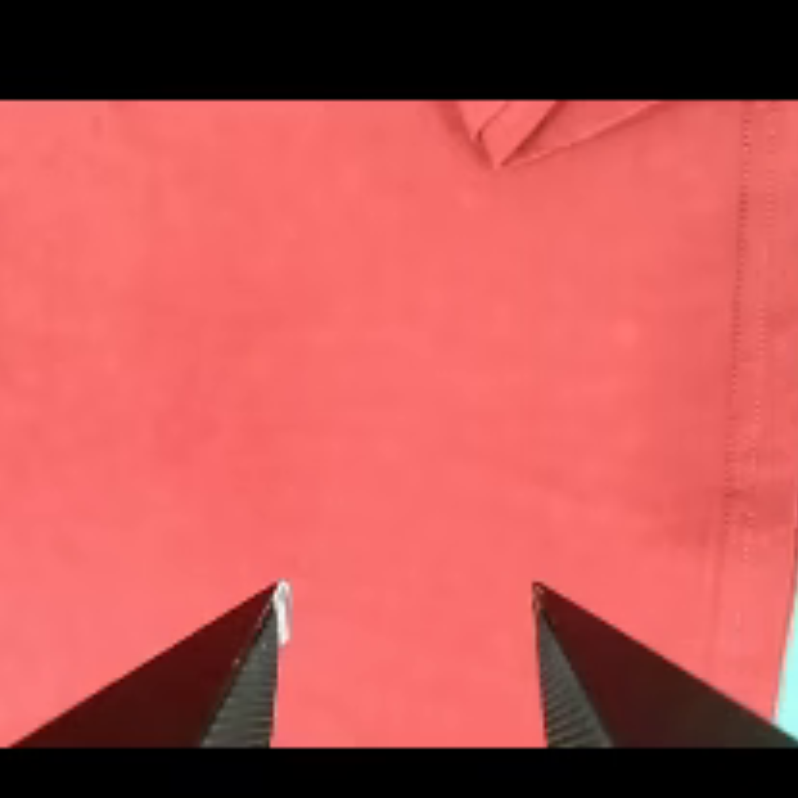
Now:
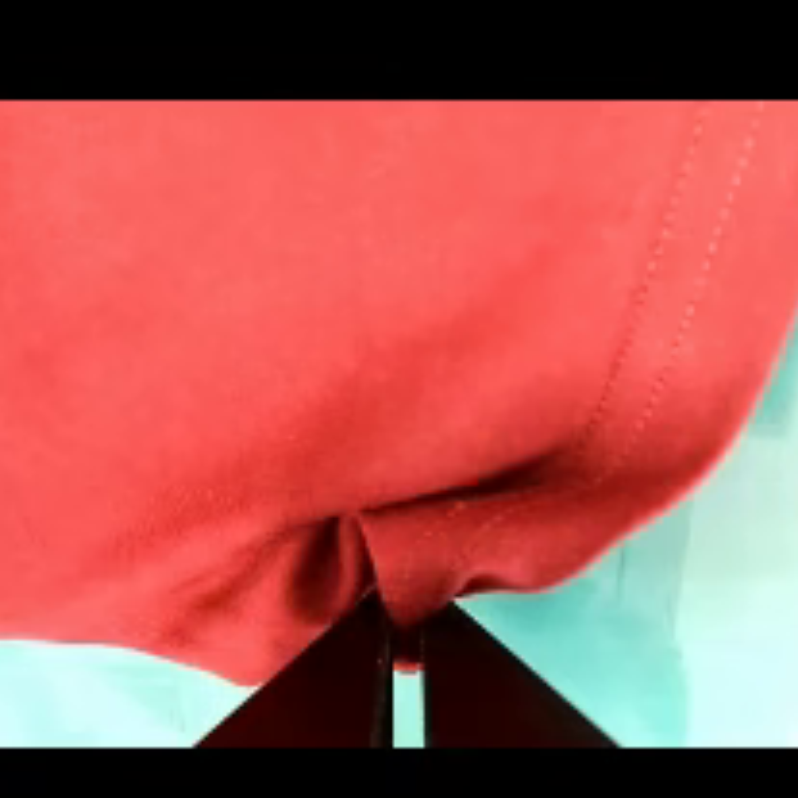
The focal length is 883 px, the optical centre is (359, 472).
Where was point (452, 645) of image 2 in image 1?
on the gripper
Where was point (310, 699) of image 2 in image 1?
on the gripper
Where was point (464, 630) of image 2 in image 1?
on the gripper
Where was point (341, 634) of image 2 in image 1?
on the gripper
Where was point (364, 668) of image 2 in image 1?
on the gripper
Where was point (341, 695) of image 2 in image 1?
on the gripper
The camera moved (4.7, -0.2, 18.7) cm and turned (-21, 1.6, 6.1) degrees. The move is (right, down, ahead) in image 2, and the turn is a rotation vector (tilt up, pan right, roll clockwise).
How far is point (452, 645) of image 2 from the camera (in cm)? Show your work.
Same point in image 1: it moves with the camera, so can't triangulate
Estimated depth: about 16.0 cm
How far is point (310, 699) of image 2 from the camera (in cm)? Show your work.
Same point in image 1: it moves with the camera, so can't triangulate
Estimated depth: about 14.0 cm
